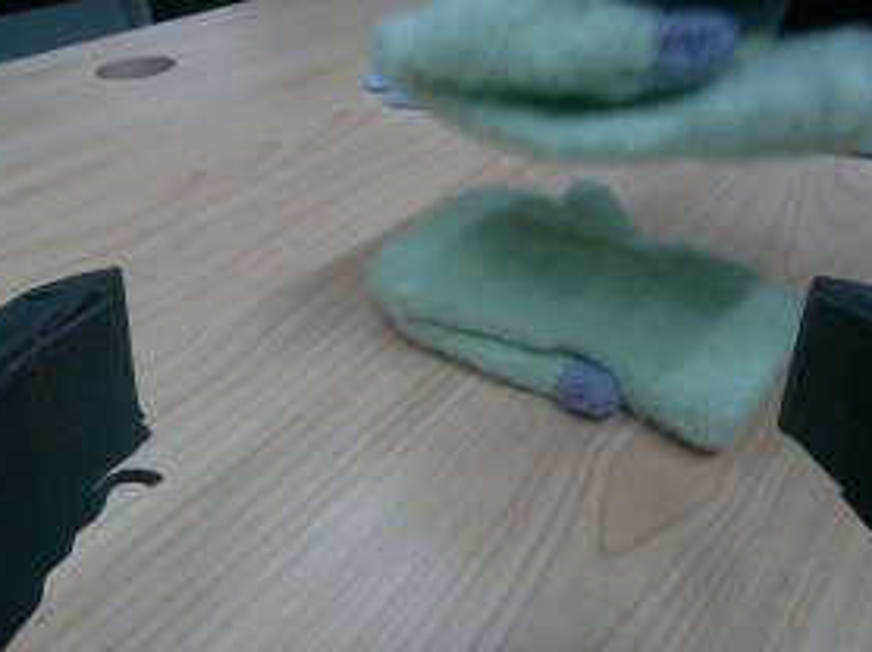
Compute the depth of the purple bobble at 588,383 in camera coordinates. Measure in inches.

It's roughly 6.7 in from the lens.

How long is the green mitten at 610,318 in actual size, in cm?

Around 10.2 cm, longest side.

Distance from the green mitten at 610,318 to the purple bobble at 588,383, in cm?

Roughly 1.9 cm in a straight line.

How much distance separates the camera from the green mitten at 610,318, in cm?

17.8 cm, roughly.

